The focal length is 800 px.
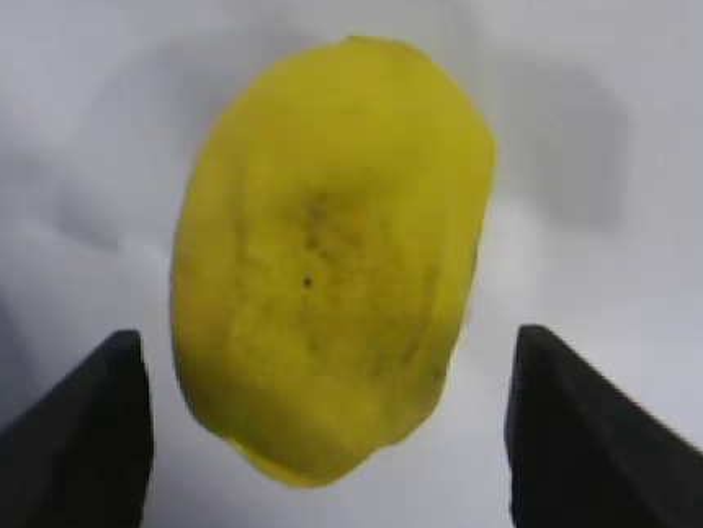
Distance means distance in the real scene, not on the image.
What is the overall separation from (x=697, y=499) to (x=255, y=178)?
0.060 m

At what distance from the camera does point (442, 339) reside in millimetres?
110

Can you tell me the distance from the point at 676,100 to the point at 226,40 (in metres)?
0.073

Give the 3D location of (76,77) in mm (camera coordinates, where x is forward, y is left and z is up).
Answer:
(145, 51, 34)

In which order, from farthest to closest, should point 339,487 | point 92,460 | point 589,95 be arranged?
point 339,487 → point 589,95 → point 92,460

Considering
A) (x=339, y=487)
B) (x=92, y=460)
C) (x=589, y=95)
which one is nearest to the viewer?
(x=92, y=460)

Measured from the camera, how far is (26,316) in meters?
0.168

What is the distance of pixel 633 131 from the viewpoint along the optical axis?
0.125 metres

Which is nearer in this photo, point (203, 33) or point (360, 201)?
point (360, 201)

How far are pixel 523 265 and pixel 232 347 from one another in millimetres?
55

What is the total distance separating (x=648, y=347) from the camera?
5.41 inches

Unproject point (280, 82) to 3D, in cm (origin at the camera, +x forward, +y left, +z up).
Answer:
(10.4, 0.9, 2.4)

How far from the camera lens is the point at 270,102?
0.103 m

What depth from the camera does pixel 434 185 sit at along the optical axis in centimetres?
10.1

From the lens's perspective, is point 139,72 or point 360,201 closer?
point 360,201

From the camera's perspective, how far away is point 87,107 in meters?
0.147

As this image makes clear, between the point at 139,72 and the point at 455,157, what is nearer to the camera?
the point at 455,157

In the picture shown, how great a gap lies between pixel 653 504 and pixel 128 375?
66mm

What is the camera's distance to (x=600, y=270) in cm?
13.4

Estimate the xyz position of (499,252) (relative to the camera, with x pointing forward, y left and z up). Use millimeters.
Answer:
(137, -25, 2)

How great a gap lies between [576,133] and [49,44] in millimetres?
94

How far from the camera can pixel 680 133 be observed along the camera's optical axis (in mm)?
123

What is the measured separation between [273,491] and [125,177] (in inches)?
2.79
